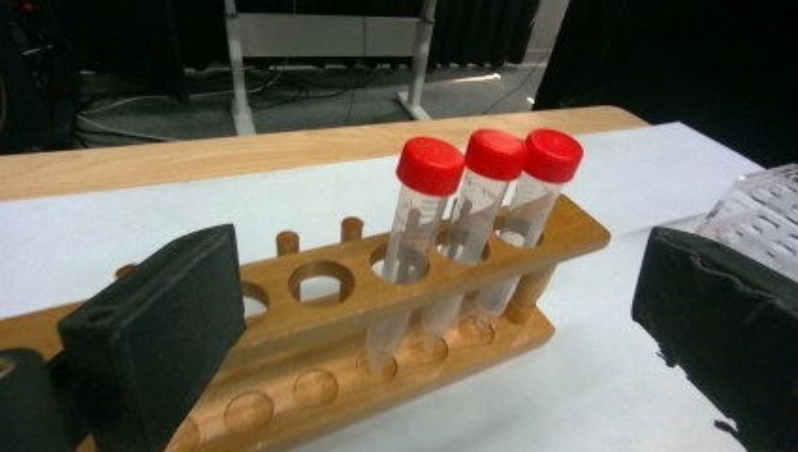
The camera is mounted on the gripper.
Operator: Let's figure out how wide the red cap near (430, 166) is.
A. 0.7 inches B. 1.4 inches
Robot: A.
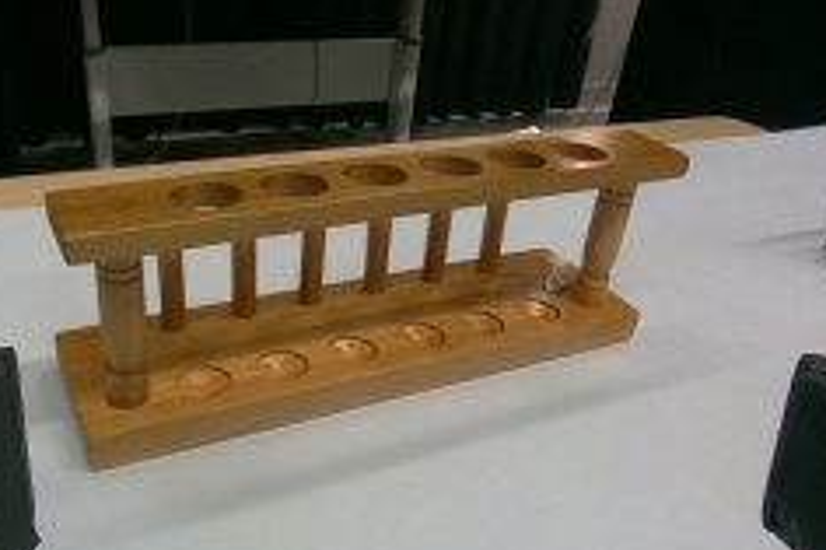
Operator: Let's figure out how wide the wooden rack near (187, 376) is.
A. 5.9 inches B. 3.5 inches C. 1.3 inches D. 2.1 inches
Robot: B.
